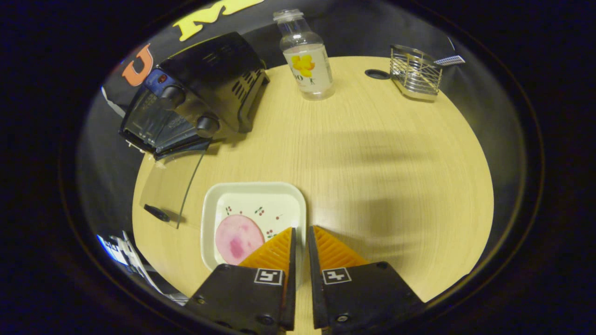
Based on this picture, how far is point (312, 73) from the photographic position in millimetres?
173

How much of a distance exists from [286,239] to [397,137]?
0.188 metres

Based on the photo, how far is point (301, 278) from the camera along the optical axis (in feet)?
0.394

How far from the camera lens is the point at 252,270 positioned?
62 millimetres

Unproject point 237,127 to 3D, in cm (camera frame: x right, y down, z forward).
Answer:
(-9.4, -7.7, 20.7)

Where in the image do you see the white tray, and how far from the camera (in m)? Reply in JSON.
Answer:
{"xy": [219, 196], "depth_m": 0.193}

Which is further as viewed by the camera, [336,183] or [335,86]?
[335,86]

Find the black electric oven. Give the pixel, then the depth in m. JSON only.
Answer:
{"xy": [205, 97], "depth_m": 0.138}

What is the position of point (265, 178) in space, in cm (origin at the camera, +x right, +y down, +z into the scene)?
(-4.2, 1.1, 19.0)

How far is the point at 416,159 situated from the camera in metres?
0.139

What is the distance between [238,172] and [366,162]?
17.5cm

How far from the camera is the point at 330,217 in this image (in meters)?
0.147

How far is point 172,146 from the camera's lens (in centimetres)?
26.3

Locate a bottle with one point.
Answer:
[307,55]

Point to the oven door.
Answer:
(170, 181)

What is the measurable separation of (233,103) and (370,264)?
10.24 inches

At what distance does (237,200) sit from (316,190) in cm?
10.7

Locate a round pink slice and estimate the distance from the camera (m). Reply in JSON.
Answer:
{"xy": [238, 238], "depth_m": 0.159}

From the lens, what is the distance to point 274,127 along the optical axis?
8.80 inches

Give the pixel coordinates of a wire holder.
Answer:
[414, 72]

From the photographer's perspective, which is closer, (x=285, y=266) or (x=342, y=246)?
(x=285, y=266)

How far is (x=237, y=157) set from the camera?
221 mm

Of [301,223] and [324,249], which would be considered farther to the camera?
[301,223]
